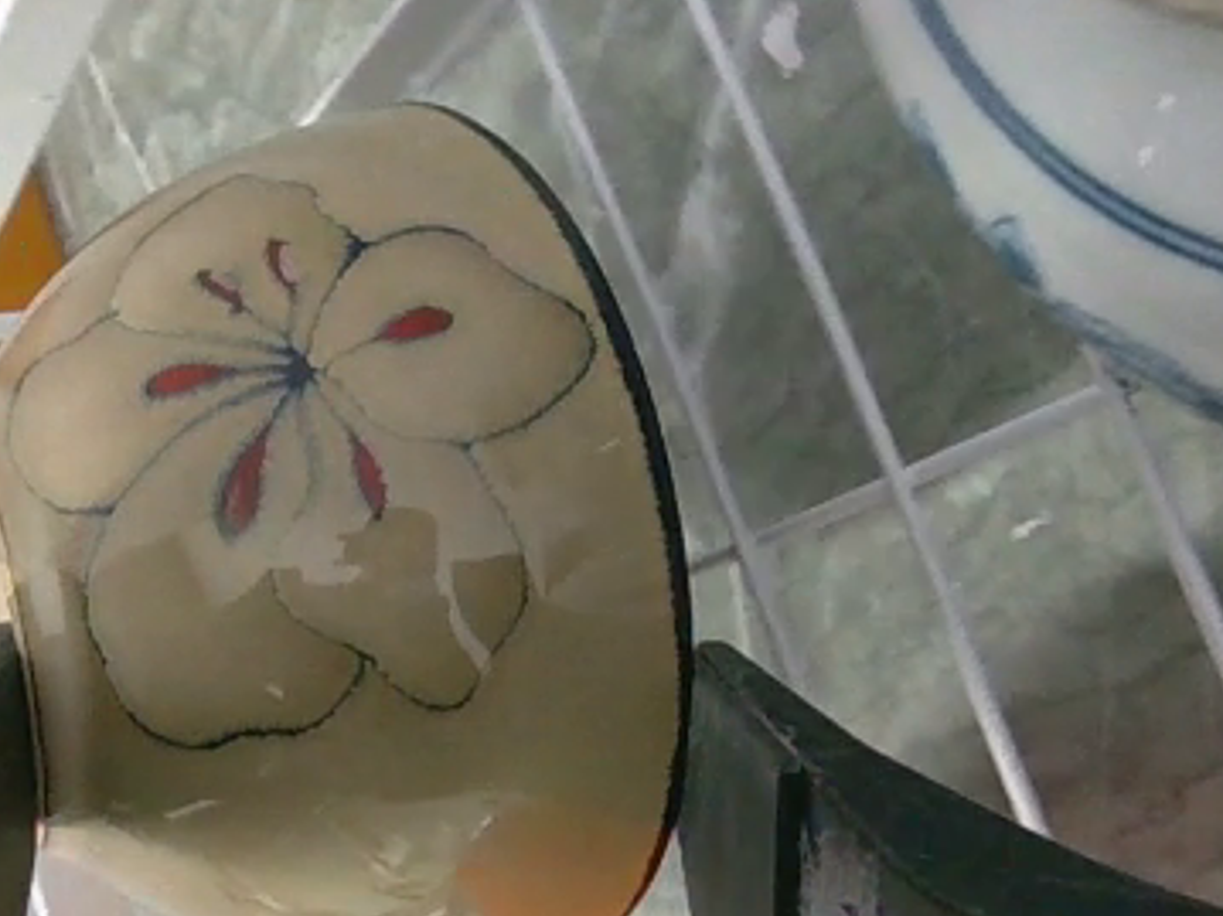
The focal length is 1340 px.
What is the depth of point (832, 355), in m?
0.206
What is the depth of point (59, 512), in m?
0.131
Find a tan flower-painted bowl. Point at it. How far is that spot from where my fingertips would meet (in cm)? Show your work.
Where the fingertips would meet: at (399, 656), depth: about 14.9 cm
Tan flower-painted bowl: at (315, 498), depth: about 12.6 cm
Forward = object depth - fingertip depth = 12.6 - 14.9 = -2.3 cm
Right of the fingertips: about -0.7 cm
Down from the fingertips: about -1.7 cm
Distance = sqrt(forward^2 + right^2 + down^2) = sqrt((-2.3)^2 + (-0.7)^2 + (-1.7)^2) = 2.9 cm
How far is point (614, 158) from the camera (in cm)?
23.5
